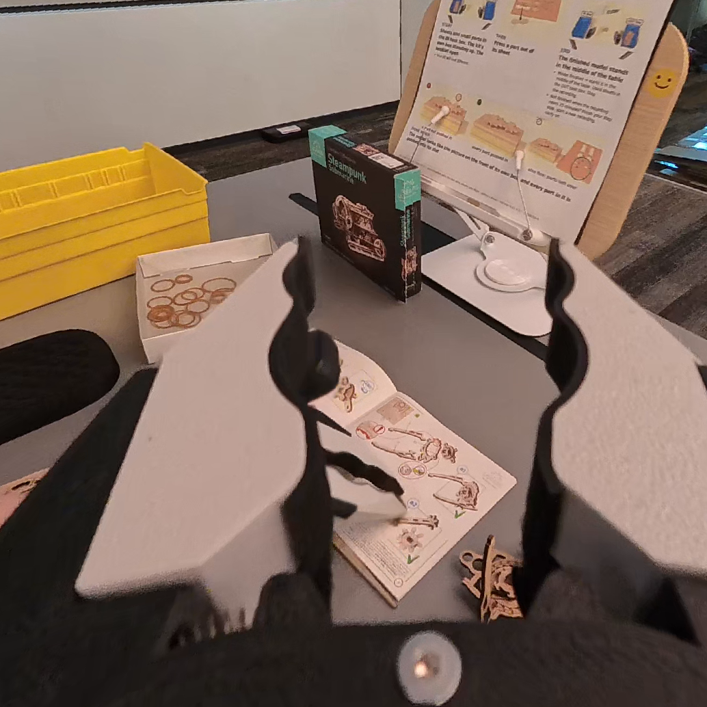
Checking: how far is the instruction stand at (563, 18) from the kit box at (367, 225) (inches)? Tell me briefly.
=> My estimate is 12.4in.
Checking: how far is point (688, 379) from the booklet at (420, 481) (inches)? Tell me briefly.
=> My estimate is 16.6in.
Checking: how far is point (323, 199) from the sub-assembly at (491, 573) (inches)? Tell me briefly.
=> My estimate is 20.4in.
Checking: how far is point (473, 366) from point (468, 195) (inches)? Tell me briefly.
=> My estimate is 7.6in.
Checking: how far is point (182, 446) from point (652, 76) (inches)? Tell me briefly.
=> My estimate is 20.3in.
